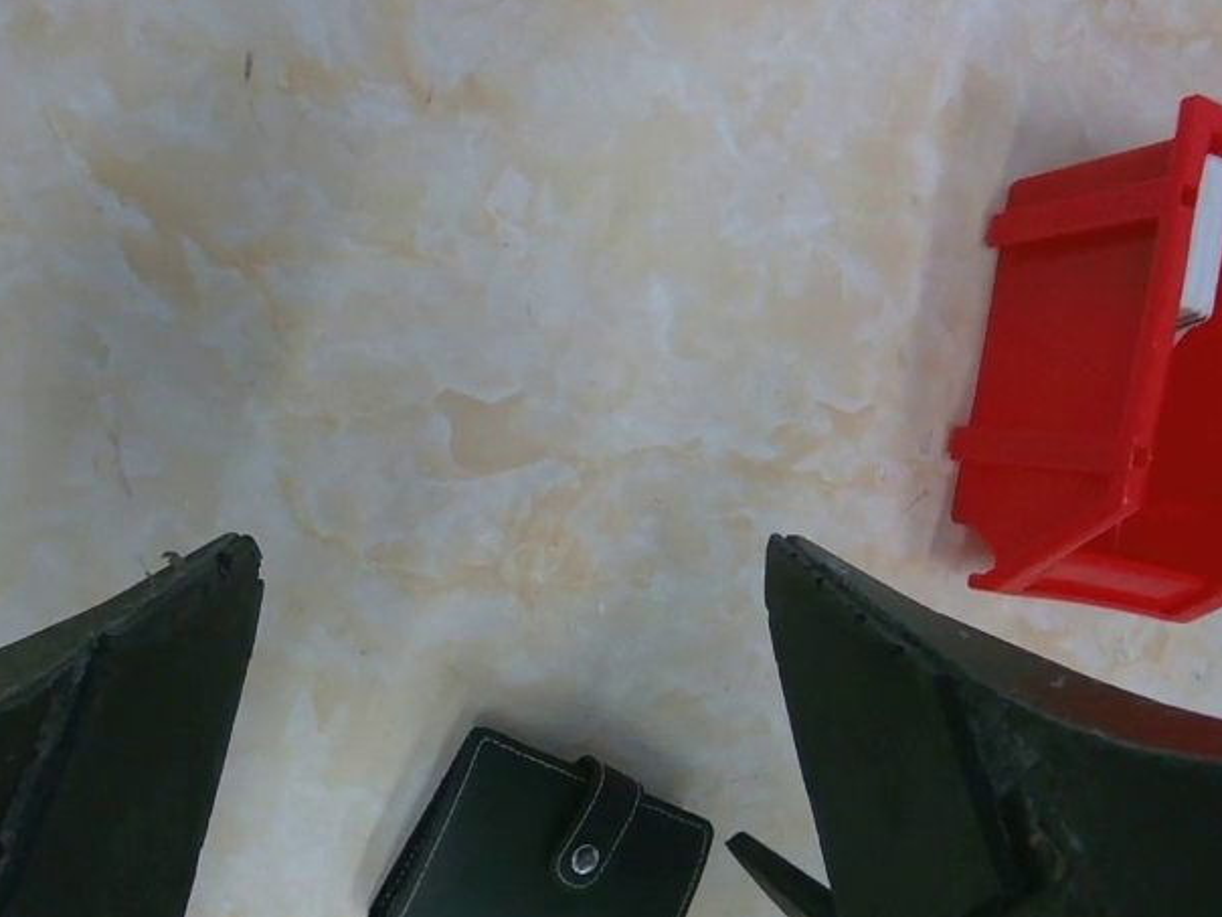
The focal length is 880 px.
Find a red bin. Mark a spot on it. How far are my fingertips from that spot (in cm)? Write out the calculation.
Where the fingertips would meet: pixel (509, 559), depth ≈ 14.9 cm
Red bin: pixel (1206, 480), depth ≈ 36.4 cm
Forward = object depth - fingertip depth = 36.4 - 14.9 = 21.5 cm
Right of the fingertips ≈ 29.4 cm
Down from the fingertips ≈ -0.5 cm
Distance = √(forward² + right² + down²) = √(21.5² + 29.4² + (-0.5)²) = 36.4 cm
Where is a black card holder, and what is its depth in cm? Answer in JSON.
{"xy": [547, 851], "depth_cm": 28.7}
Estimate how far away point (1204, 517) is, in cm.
36.3
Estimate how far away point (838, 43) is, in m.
0.332
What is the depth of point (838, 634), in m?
0.117
